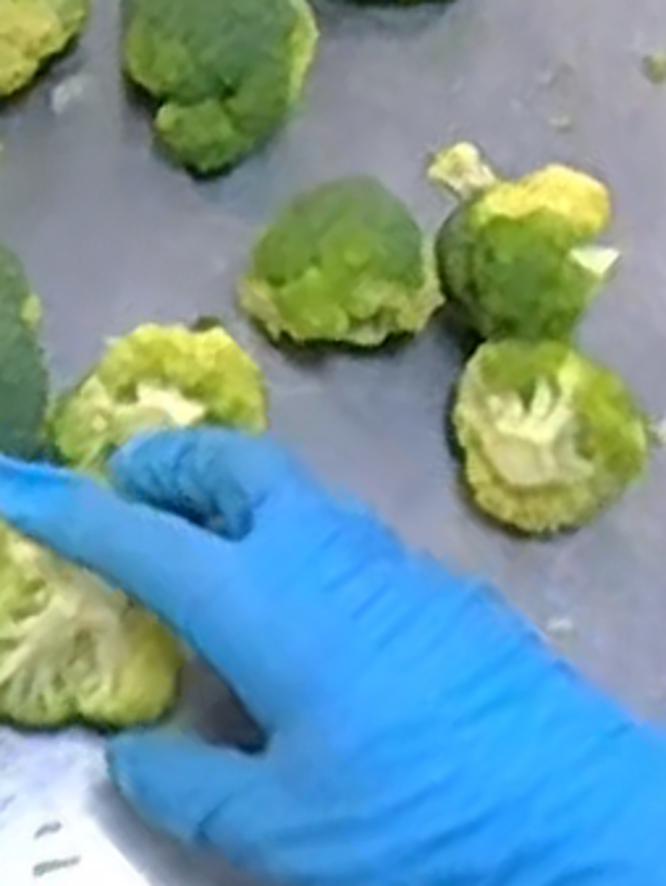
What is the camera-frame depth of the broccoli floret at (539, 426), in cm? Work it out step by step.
Opposite edges: (451, 436), (653, 436)
True size across the view ≈ 5.4 cm
Apparent size = 653 − 451 = 202 px
Focal length ≈ 1930 px
Distance from the camera = focal length × true size ÷ apparent size = 1930 × 5.4 ÷ 202 = 51.6 cm
